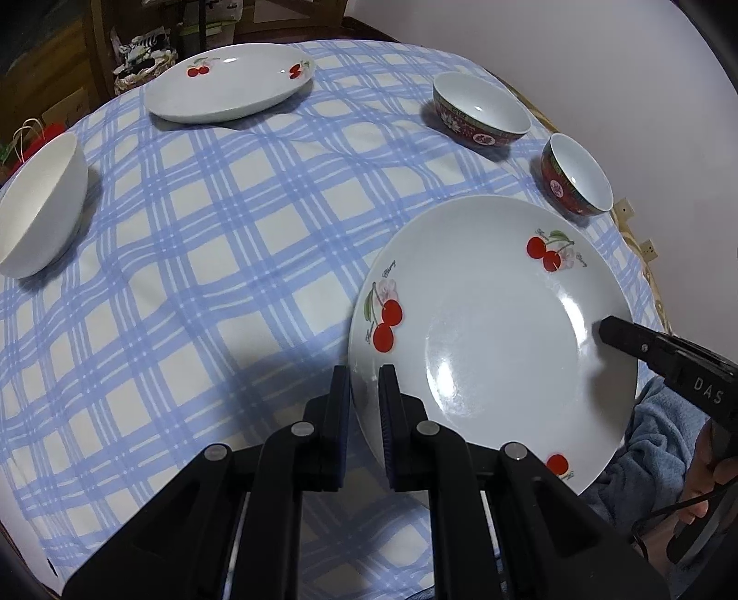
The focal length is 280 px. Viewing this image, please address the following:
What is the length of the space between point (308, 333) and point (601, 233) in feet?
1.27

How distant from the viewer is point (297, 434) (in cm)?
7.4

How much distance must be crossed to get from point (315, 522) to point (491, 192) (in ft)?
0.94

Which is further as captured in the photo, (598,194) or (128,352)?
(598,194)

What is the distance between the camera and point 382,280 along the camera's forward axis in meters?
0.14

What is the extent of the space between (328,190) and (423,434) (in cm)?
16.8

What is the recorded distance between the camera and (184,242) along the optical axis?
157 mm

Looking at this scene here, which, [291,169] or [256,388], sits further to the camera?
[291,169]

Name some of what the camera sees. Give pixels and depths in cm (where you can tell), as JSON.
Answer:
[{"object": "cherry-printed plate", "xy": [498, 333], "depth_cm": 15.2}, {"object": "table", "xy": [184, 276], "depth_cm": 15.0}, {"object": "plain white bowl", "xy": [41, 207]}]

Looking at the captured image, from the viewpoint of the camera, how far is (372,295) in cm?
13.5

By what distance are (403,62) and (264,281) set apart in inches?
14.40

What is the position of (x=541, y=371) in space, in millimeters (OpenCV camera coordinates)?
(108, 43, 147)

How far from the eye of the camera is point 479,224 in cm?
15.3

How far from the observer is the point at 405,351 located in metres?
0.14

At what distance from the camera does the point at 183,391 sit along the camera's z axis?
0.13 meters

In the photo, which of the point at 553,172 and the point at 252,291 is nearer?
the point at 252,291

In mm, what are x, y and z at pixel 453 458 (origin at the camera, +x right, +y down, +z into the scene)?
(23, 41, 64)

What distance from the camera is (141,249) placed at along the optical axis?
0.15 metres
